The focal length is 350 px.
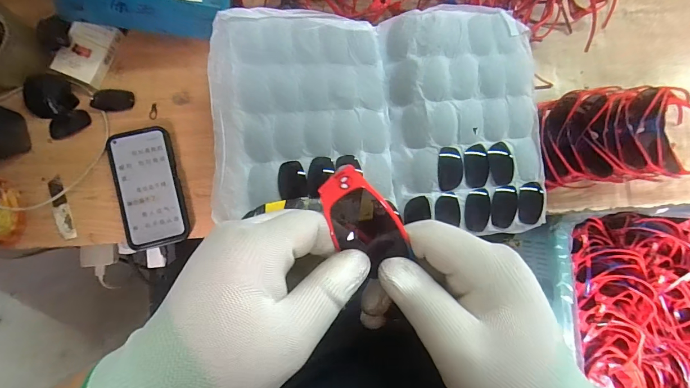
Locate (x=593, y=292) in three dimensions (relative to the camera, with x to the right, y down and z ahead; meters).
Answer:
(0.444, 0.176, 0.622)

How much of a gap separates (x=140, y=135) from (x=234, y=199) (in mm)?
203

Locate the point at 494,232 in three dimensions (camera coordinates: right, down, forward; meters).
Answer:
(0.194, 0.050, 0.452)

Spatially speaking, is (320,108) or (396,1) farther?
(396,1)

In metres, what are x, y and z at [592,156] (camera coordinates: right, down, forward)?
(0.357, -0.055, 0.498)

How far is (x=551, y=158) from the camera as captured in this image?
20.38 inches

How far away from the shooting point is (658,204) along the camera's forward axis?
1.948 ft

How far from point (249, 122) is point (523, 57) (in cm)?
36.5

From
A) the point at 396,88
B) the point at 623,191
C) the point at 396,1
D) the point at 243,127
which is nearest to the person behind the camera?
the point at 243,127

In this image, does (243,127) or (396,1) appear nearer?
(243,127)

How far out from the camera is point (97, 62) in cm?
49.0

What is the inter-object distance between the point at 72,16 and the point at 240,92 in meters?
0.236

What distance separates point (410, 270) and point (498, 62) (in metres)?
0.375

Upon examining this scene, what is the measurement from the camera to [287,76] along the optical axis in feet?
1.353

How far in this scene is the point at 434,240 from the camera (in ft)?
0.620

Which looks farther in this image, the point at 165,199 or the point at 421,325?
the point at 165,199

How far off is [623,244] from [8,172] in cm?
106.5

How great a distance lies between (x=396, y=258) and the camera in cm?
19.5

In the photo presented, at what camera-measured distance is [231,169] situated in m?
0.405

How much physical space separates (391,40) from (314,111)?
14.2 cm

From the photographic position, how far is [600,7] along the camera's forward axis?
575mm

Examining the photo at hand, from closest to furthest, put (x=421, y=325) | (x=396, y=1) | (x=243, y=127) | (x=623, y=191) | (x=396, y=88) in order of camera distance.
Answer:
(x=421, y=325) < (x=243, y=127) < (x=396, y=88) < (x=396, y=1) < (x=623, y=191)

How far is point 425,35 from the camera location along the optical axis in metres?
0.440
